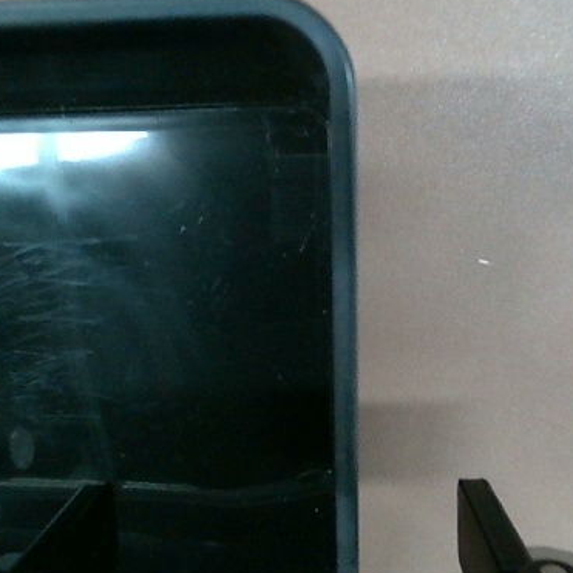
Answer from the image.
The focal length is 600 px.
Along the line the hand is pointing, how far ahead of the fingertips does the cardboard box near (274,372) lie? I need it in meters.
Not in view
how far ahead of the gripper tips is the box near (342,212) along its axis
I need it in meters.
0.029 m
